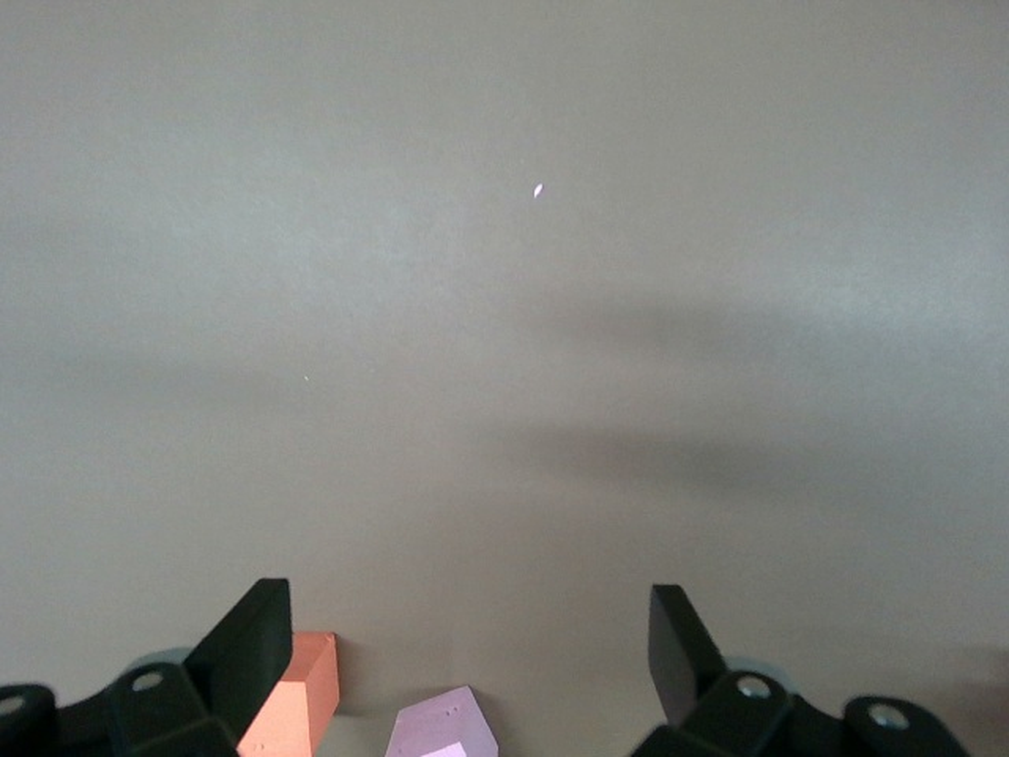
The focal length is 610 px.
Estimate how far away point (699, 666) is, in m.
0.115
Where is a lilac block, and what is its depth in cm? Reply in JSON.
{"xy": [443, 726], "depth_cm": 43.6}
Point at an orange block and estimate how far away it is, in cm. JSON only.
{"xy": [289, 726], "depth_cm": 41.4}
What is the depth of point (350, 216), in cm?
41.8
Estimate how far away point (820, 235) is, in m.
0.410
